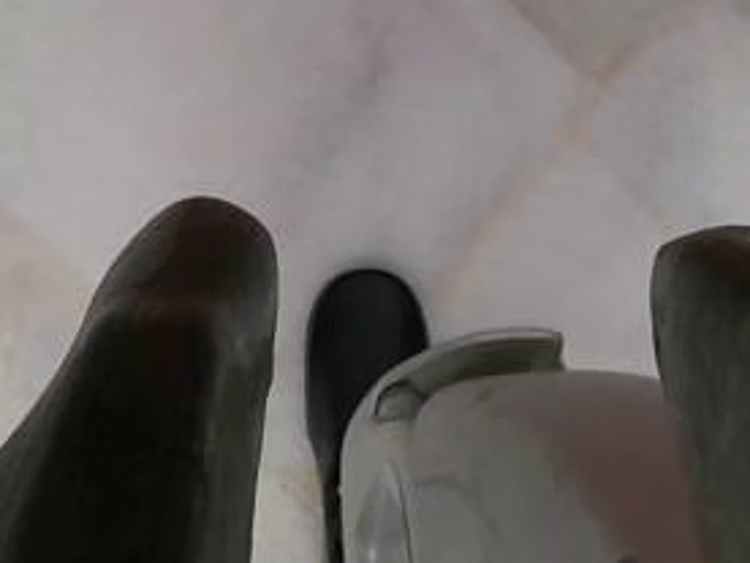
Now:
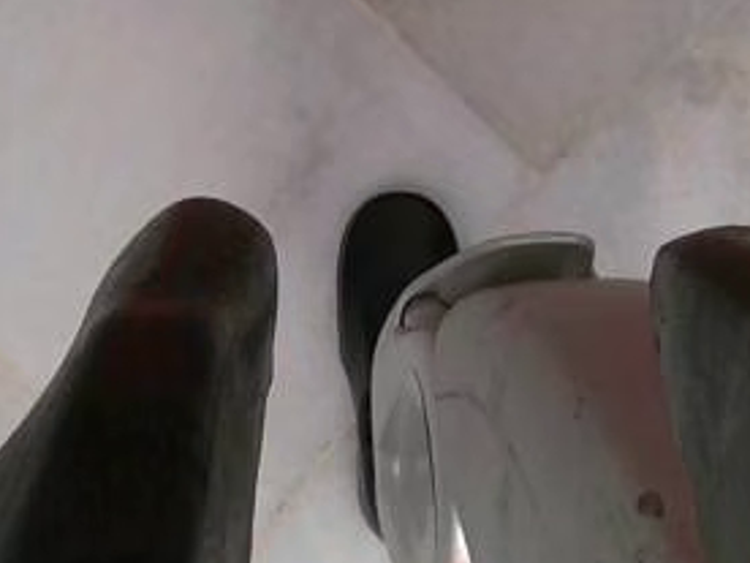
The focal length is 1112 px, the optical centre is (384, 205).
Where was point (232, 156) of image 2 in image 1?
[295, 66]
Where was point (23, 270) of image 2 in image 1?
[89, 179]
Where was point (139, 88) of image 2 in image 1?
[204, 0]
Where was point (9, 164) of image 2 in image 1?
[76, 75]
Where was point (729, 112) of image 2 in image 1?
out of view
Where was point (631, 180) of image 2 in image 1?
[685, 90]
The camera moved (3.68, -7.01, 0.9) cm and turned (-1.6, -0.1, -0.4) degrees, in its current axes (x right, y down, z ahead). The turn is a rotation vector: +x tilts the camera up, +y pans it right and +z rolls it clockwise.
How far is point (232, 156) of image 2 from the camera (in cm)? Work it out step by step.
Match in image 1: (295, 66)
Lens distortion: small
With the camera's turn undone = (295, 66) rotated by (1.6, 0.1, 0.4) degrees = (298, 34)
Parallax in y = 34 - 156 = -122 px
Pixels from centre = 34 - 205 = -171 px
Depth = (focal length * move down - pixels from centre * move ahead) / parallax = (1112 * (-7.01) - (-171) * 0.9) / (-122) = (-7795.12 - (-153.9)) / (-122) = -7641.22 / (-122) = 62.6 cm
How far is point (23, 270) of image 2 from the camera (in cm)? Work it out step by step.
Match in image 1: (89, 179)
Lens distortion: small
With the camera's turn undone = (89, 179) rotated by (1.6, 0.1, 0.4) degrees = (91, 146)
Parallax in y = 146 - 270 = -124 px
Pixels from centre = 146 - 205 = -59 px
Depth = (focal length * move down - pixels from centre * move ahead) / parallax = (1112 * (-7.01) - (-59) * 0.9) / (-124) = (-7795.12 - (-53.1)) / (-124) = -7742.02 / (-124) = 62.4 cm
